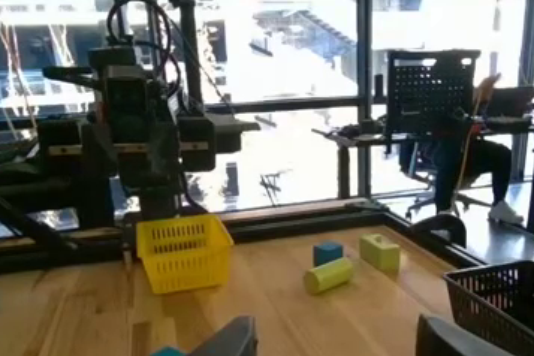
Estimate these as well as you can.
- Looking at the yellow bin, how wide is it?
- 0.102 meters
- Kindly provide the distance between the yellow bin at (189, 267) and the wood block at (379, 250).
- 0.247 meters
